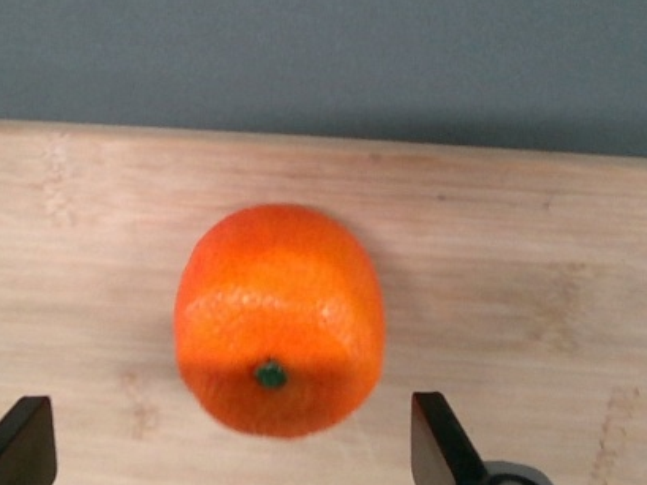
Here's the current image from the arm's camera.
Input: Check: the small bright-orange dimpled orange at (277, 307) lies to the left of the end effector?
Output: no
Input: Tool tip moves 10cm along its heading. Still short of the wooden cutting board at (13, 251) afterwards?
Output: no
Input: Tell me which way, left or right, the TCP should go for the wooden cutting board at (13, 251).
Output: Left!
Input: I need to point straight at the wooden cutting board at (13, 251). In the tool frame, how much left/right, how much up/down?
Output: Left 8.7cm; up 3.8cm
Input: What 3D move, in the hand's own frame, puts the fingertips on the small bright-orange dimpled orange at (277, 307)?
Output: Right 1.1cm; up 3.3cm; forward 0.7cm
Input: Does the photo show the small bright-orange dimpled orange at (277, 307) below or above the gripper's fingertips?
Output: Above
